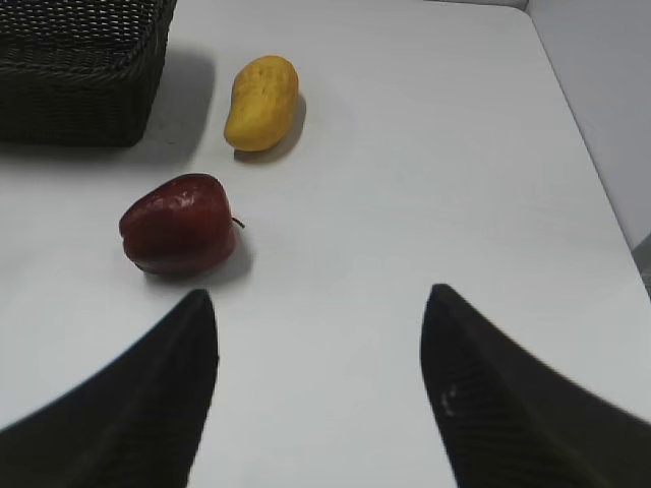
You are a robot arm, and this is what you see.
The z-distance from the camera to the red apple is 34 centimeters.
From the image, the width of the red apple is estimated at 8 centimeters.
